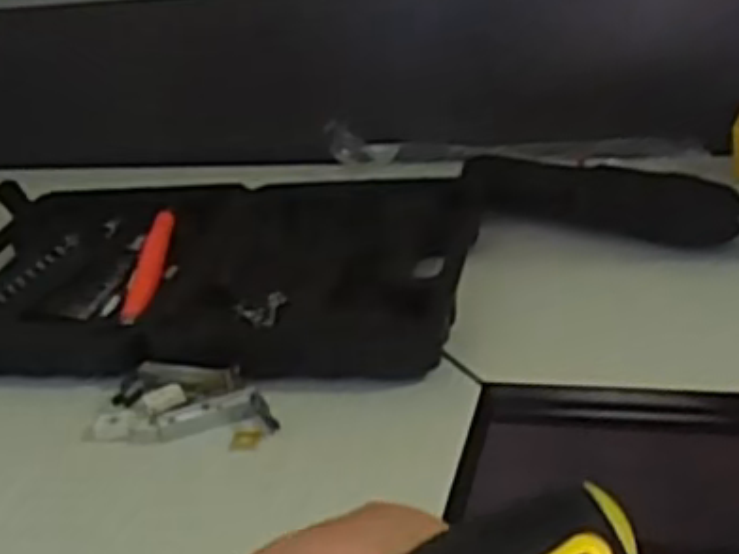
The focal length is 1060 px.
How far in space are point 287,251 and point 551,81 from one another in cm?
23.7

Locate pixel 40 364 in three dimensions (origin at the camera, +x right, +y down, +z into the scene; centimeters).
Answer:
(-18.6, 4.9, 60.6)

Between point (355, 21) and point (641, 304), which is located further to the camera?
point (355, 21)

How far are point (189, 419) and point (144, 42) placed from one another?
40.1 cm

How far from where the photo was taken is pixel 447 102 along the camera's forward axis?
784 millimetres

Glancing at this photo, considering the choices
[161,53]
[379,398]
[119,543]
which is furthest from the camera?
[161,53]

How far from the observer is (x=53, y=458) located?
1.777 feet

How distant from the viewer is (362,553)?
0.763ft

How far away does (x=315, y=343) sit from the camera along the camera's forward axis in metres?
0.565

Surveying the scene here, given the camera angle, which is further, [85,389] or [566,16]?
[566,16]

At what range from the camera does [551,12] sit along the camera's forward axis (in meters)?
0.734

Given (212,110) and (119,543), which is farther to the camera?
(212,110)

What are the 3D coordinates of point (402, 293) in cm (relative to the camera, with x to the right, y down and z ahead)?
(1.8, 0.8, 58.3)

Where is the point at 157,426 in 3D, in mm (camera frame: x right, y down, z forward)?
(-108, 76, 546)

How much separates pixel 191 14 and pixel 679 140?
0.376 m

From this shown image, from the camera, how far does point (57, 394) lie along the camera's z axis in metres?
0.600

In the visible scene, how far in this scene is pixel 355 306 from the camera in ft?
1.902

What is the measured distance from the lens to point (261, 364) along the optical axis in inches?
22.40

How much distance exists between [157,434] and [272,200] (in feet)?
0.752

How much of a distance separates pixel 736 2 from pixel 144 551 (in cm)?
52.4

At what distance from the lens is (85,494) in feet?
1.666

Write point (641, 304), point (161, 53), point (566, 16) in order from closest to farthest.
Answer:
1. point (641, 304)
2. point (566, 16)
3. point (161, 53)

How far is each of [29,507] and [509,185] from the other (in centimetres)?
35.2
